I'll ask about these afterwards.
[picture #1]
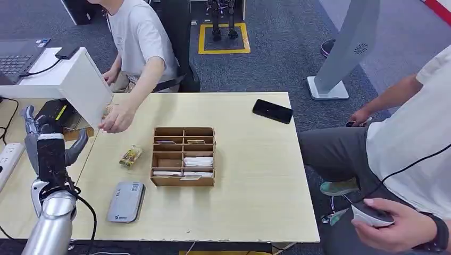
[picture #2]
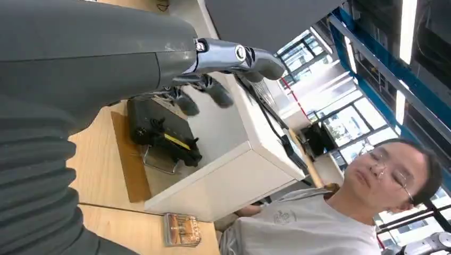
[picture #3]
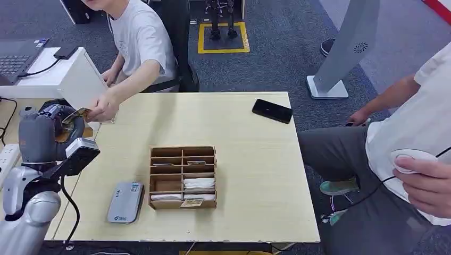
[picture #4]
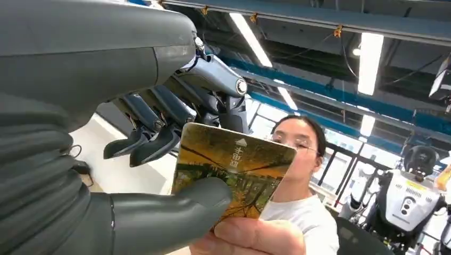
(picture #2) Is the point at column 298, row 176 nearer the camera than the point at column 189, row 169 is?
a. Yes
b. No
a. Yes
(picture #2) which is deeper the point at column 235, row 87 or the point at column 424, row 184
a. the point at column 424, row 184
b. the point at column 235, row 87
a. the point at column 424, row 184
